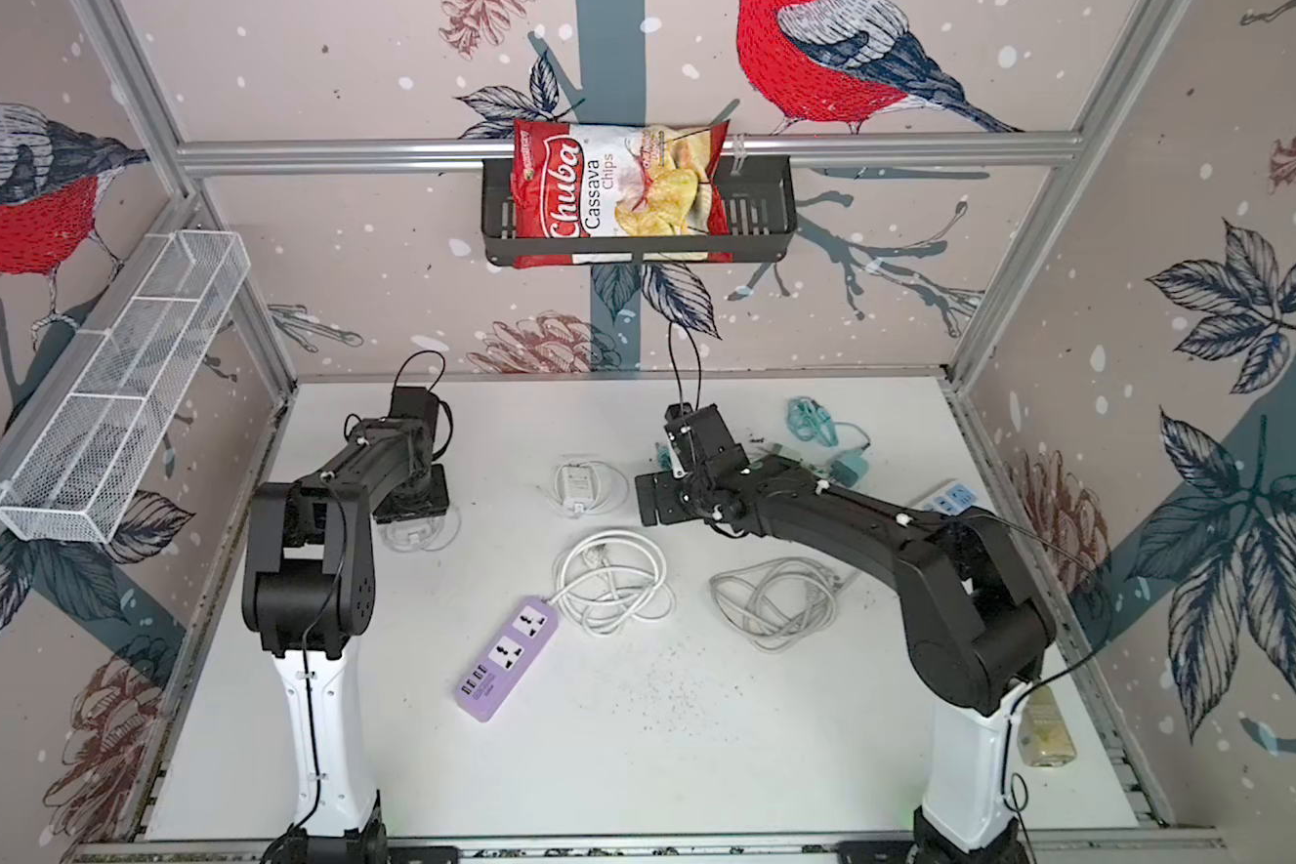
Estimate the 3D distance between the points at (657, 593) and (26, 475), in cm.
70.0
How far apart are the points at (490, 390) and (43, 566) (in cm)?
69.7
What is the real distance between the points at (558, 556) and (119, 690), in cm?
55.6
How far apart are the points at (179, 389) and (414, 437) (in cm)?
27.3
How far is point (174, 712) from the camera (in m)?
0.920
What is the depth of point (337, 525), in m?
0.587
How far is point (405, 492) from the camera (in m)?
0.889
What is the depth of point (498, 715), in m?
0.867
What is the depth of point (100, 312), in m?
0.812
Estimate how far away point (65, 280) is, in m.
0.784
